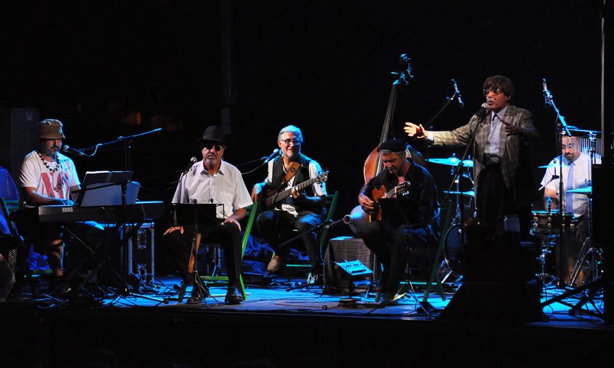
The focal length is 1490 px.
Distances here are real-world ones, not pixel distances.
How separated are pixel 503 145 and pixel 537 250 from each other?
235 centimetres

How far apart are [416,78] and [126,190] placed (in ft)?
17.9

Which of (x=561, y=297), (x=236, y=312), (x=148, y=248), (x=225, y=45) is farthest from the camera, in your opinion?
(x=225, y=45)

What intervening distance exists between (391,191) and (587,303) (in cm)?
187

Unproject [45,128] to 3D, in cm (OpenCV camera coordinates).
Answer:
(-245, -52, 1396)

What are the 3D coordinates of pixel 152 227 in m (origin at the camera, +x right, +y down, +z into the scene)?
(-1.73, 0.48, 16.70)

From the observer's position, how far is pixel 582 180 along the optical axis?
50.7 feet

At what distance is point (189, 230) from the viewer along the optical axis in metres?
12.5

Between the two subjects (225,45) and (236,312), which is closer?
(236,312)

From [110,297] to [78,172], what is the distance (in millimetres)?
8943

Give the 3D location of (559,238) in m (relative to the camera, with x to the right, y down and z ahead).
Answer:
(2.42, 0.52, 14.28)

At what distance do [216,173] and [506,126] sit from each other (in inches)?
134

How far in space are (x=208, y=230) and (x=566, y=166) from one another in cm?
460

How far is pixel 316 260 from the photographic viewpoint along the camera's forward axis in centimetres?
1545

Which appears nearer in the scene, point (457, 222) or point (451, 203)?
point (451, 203)

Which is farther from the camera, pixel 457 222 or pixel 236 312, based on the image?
pixel 457 222

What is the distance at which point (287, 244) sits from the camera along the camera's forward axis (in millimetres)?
15469

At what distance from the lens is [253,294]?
13.7m

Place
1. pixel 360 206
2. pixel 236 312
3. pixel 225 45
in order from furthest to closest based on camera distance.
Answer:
pixel 225 45 > pixel 360 206 > pixel 236 312

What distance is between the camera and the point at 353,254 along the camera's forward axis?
14414mm

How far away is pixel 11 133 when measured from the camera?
1836 centimetres

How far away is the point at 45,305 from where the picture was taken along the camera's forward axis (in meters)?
11.9

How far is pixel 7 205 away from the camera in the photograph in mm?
14641
